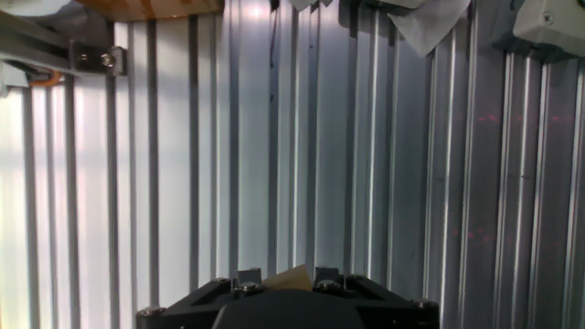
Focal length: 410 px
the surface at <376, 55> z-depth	42.0cm
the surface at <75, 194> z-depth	41.3cm
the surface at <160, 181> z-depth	41.6cm
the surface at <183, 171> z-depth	41.6cm
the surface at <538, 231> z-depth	44.1cm
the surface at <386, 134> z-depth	42.6cm
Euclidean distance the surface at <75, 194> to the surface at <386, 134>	31.8cm
